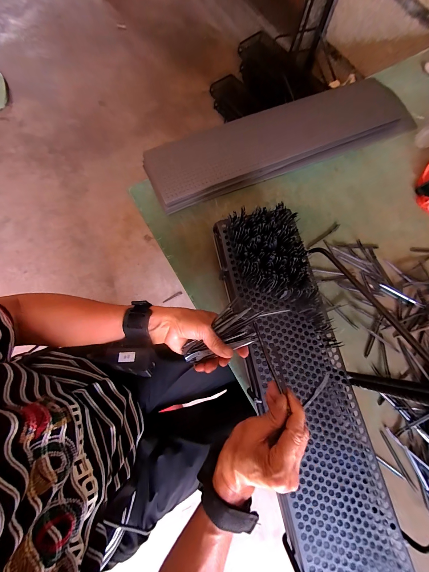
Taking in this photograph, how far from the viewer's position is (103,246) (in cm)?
108.7

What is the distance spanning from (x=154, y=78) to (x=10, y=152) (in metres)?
0.87

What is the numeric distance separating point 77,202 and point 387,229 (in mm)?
1243

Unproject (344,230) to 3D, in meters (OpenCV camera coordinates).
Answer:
(0.290, -0.124, 0.525)

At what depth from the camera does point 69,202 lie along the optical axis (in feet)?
3.68

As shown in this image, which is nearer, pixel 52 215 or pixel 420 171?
pixel 420 171

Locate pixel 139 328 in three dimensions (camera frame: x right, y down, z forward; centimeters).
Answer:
(-10.1, 5.6, 31.8)

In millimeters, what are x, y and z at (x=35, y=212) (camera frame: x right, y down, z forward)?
(-829, -344, 1095)

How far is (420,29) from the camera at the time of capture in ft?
2.64

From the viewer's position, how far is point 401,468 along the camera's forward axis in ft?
1.34

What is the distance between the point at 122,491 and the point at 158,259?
2.820ft

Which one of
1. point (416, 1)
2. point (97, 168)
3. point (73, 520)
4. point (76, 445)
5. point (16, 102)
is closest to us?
point (73, 520)

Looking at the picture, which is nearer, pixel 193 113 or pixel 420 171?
pixel 420 171

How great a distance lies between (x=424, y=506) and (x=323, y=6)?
1.75 meters

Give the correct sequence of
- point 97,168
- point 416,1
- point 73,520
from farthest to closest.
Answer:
1. point 97,168
2. point 416,1
3. point 73,520

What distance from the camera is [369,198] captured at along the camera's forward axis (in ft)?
1.82

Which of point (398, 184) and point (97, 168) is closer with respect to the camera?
point (398, 184)

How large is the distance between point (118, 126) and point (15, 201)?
2.093ft

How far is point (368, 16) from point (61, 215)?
150.8 centimetres

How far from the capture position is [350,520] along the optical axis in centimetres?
31.8

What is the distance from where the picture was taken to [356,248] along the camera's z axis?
0.52 meters

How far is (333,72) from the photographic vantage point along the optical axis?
1.10 metres

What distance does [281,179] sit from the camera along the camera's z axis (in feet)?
1.82
